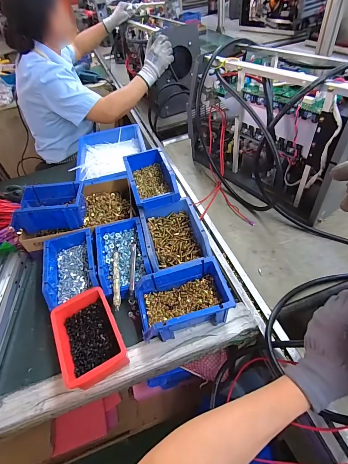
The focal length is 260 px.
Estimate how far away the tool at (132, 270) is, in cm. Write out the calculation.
Edge pixels: (133, 242), (131, 305)
True size across the view: about 12.9 cm
Apparent size = sqrt((133 - 131)^2 + (305 - 242)^2) = 63 px
Distance = focal length * true size / apparent size = 260 * 12.9 / 63 = 53.2 cm
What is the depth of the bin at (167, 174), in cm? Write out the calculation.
Edge pixels: (144, 151), (160, 207)
True size across the view: about 13.9 cm
Apparent size = sqrt((160 - 144)^2 + (207 - 151)^2) = 58 px
Distance = focal length * true size / apparent size = 260 * 13.9 / 58 = 62.3 cm
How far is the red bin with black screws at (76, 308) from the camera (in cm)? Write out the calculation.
Edge pixels: (68, 300), (101, 381)
True size across the view: about 15.3 cm
Apparent size = sqrt((101 - 68)^2 + (381 - 300)^2) = 87 px
Distance = focal length * true size / apparent size = 260 * 15.3 / 87 = 45.7 cm
